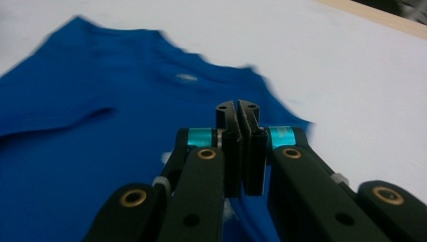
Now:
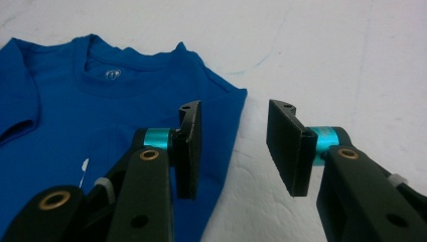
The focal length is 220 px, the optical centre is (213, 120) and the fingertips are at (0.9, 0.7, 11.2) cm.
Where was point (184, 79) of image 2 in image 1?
[254, 98]
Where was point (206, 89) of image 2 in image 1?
[276, 115]
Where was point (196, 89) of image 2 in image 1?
[265, 112]
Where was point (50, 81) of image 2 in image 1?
[119, 68]
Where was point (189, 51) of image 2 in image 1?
[257, 73]
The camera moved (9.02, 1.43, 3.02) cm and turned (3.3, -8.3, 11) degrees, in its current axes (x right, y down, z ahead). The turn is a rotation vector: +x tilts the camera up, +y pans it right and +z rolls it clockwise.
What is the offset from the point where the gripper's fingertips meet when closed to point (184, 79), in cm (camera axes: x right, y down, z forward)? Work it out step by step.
Match in image 1: (254, 98)
Lens distortion: small
Without the rotation = (254, 98) rotated by (-3.3, 8.3, -11) degrees = (284, 99)
Parallax in x = 284 - 184 = 100 px
Pixels from centre = 284 - 213 = 71 px
Depth = (focal length × move right - pixels from centre × move ahead) / parallax = (220 × 9.02 - 71 × 3.02) / 100 = (1984.4 - 214.42) / 100 = 1769.98 / 100 = 17.7 cm
Right of the camera = (x - centre x) × depth / focal length = (184 - 213) × 17.7 / 220 = -2.3 cm
Down from the camera = (y - centre y) × depth / focal length = (79 - 120) × 17.7 / 220 = -3.3 cm
Offset = (right, down, depth) - fingertips = (-2.3, -3.3, 17.7) - (0.9, 0.7, 11.2) = (-3.2, -4.0, 6.5) cm
Between the fingers? no
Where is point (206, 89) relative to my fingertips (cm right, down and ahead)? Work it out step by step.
Match in image 1: (276, 115)
Lens distortion: small
Without the rotation = (276, 115) rotated by (-3.3, 8.3, -11) degrees = (311, 112)
Parallax in x = 311 - 206 = 105 px
Pixels from centre = 311 - 213 = 98 px
Depth = (focal length × move right - pixels from centre × move ahead) / parallax = (220 × 9.02 - 98 × 3.02) / 105 = (1984.4 - 295.96) / 105 = 1688.44 / 105 = 16.1 cm
Right of the camera = (x - centre x) × depth / focal length = (206 - 213) × 16.1 / 220 = -0.5 cm
Down from the camera = (y - centre y) × depth / focal length = (89 - 120) × 16.1 / 220 = -2.3 cm
Offset = (right, down, depth) - fingertips = (-0.5, -2.3, 16.1) - (0.9, 0.7, 11.2) = (-1.4, -3.0, 4.9) cm
Between the fingers? no
